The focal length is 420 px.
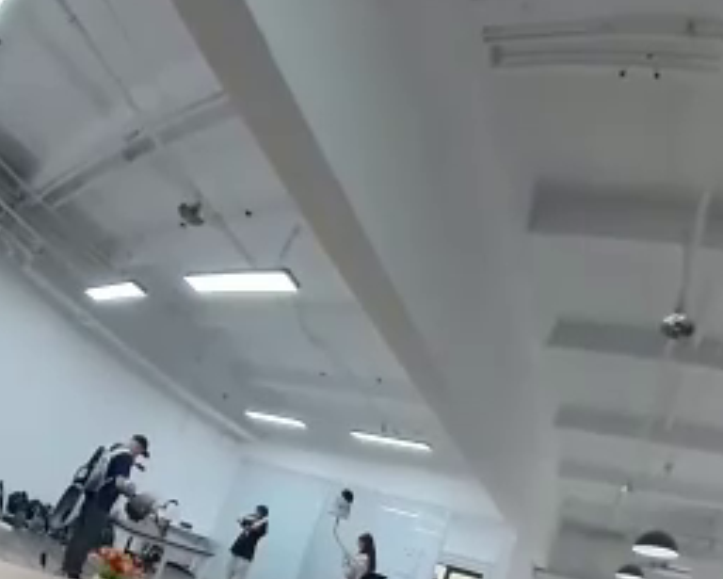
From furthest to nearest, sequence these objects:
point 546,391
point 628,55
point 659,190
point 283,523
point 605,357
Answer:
point 283,523 → point 546,391 → point 605,357 → point 659,190 → point 628,55

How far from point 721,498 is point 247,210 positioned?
656.0 centimetres

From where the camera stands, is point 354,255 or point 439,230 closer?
point 354,255

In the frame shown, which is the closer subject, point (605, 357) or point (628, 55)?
point (628, 55)

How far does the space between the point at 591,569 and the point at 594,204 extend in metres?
5.175

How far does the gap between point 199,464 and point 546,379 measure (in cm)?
578.3

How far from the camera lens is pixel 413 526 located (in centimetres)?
537.5

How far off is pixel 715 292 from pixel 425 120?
98.82 inches

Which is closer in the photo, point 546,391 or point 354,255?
point 354,255

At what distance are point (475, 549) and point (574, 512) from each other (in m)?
1.685

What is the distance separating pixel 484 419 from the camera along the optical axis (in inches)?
105.23

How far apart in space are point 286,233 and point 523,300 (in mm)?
2339

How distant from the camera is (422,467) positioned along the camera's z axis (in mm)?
5944

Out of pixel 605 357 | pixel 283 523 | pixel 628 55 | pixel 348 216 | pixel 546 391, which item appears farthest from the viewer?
pixel 283 523

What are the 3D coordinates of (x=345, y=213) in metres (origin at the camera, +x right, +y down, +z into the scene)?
(-0.053, -0.248, 1.489)

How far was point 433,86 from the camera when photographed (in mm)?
1797

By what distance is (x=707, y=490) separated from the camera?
3.918m

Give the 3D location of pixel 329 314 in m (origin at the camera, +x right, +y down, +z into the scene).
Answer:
(-0.387, 0.293, 5.293)

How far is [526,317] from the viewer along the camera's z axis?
3.398 metres

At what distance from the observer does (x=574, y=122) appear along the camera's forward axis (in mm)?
2299

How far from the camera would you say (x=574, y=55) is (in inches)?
74.10

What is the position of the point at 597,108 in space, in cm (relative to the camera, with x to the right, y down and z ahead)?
(119.1, -107.3, 217.2)

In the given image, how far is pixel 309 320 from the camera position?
5.619 m
